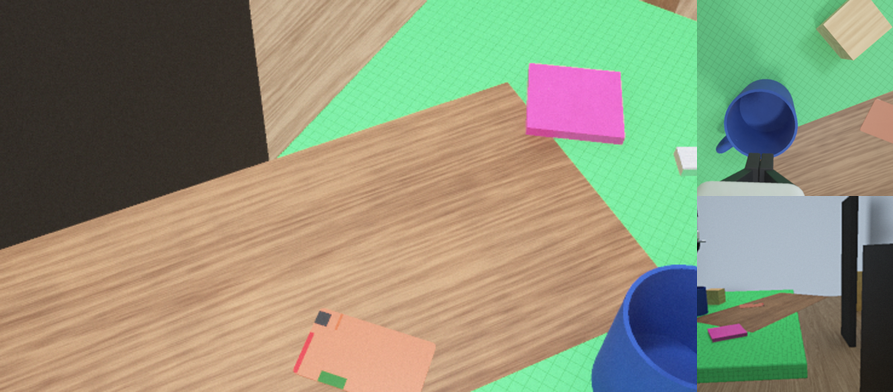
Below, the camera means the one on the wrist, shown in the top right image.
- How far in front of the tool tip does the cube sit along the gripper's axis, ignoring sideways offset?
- 11 cm
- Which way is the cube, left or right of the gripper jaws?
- right
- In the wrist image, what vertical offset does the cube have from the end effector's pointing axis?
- up by 11 cm
